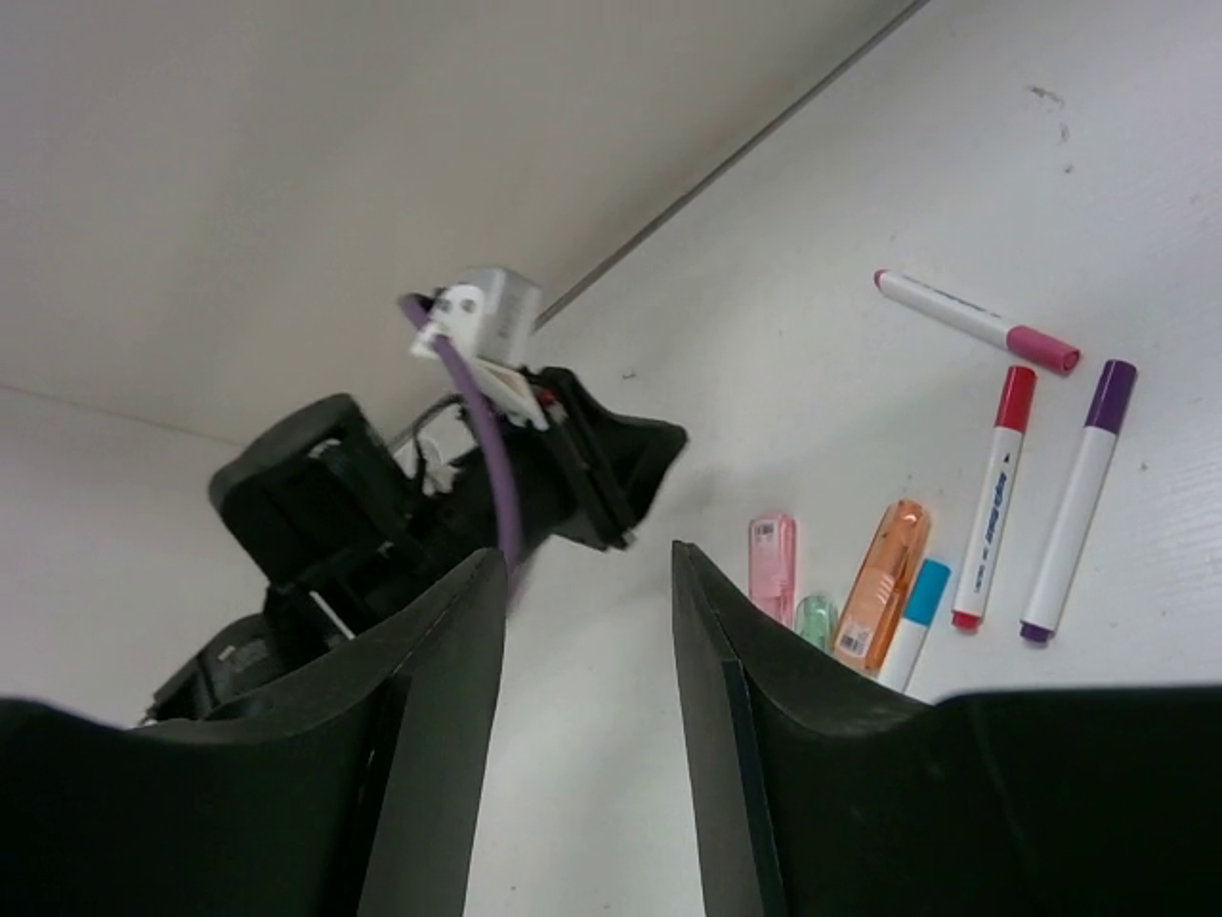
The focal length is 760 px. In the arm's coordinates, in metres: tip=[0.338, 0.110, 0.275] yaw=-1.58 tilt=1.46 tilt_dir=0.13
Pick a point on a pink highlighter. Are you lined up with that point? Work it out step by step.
Pink highlighter: at (770, 533)
Going straight down, the gripper lands at: (1103, 716)
Offset right in the picture ~ -0.138 m
Offset up in the picture ~ 0.122 m
Picture right, in the arm's axes = (cos(yaw), sin(yaw)) = (cos(-1.58), sin(-1.58)) = (-0.009, -1.000)
Picture up, in the arm's axes = (-sin(yaw), cos(yaw)) = (1.000, -0.009)
Move = offset right * picture right + offset up * picture up = -0.138 * (-0.009, -1.000) + 0.122 * (1.000, -0.009) = (0.123, 0.137) m
Target = tip + move = (0.338, 0.110) + (0.123, 0.137) = (0.461, 0.247) m
Length of the move = sqrt(0.123**2 + 0.137**2) = 0.184 m
Lined up (within 0.02 m)? 0.184 >= 0.02, so no
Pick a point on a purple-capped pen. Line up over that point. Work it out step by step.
Purple-capped pen: at (1114, 390)
Going straight down, the gripper lands at: (1103, 716)
Offset right in the picture ~ 0.046 m
Offset up in the picture ~ 0.122 m
Picture right, in the arm's axes = (cos(yaw), sin(yaw)) = (cos(-1.58), sin(-1.58)) = (-0.009, -1.000)
Picture up, in the arm's axes = (-sin(yaw), cos(yaw)) = (1.000, -0.009)
Move = offset right * picture right + offset up * picture up = 0.046 * (-0.009, -1.000) + 0.122 * (1.000, -0.009) = (0.122, -0.047) m
Target = tip + move = (0.338, 0.110) + (0.122, -0.047) = (0.460, 0.063) m
Length of the move = sqrt(0.122**2 + (-0.047)**2) = 0.131 m
Lined up before moving (within 0.02 m)? 0.131 >= 0.02, so no
